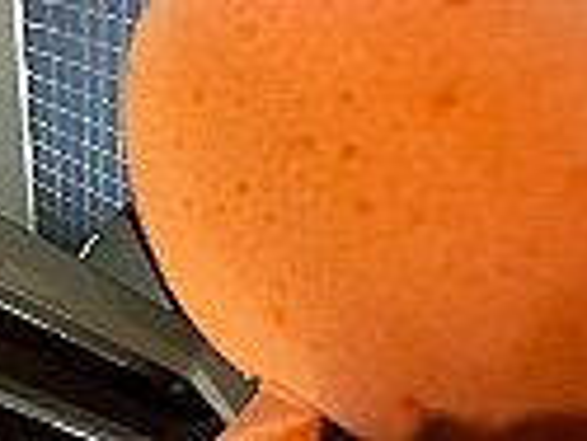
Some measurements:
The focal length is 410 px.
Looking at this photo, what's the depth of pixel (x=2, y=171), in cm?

About 96.0 centimetres.

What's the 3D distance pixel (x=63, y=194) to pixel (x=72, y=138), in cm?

Close to 15.0 centimetres.

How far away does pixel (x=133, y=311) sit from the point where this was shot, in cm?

Maybe 26.7 centimetres.

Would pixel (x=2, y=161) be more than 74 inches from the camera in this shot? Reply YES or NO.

NO

